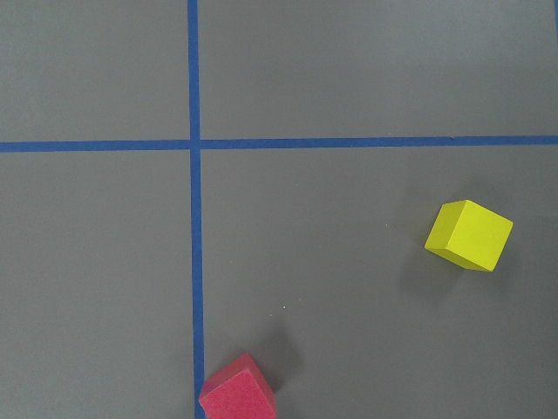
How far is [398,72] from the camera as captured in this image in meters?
0.426

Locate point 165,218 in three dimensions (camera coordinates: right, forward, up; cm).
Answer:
(-11.2, 39.7, -0.7)

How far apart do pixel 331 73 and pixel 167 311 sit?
29.1 centimetres

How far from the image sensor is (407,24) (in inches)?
16.98

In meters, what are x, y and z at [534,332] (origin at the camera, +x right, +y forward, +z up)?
(0.265, 0.418, -0.125)

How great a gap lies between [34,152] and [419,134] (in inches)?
15.23

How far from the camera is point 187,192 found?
1.315 feet

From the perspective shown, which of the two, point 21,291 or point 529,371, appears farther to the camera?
point 529,371

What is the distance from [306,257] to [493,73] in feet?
0.930

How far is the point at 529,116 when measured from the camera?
434 mm

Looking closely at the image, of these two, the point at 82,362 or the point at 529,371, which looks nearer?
the point at 82,362

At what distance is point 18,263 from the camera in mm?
384

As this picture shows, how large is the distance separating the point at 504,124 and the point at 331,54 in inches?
7.83

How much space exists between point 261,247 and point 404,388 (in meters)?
0.200

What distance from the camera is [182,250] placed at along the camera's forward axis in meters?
0.396

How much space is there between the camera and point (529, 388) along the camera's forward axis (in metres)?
0.413

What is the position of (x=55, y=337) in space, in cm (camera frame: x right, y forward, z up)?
(-21.1, 38.2, -11.9)

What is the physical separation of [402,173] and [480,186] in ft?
0.280

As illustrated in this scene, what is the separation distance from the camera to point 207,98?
0.409 metres

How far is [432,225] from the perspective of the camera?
418 millimetres

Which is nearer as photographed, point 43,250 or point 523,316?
point 43,250
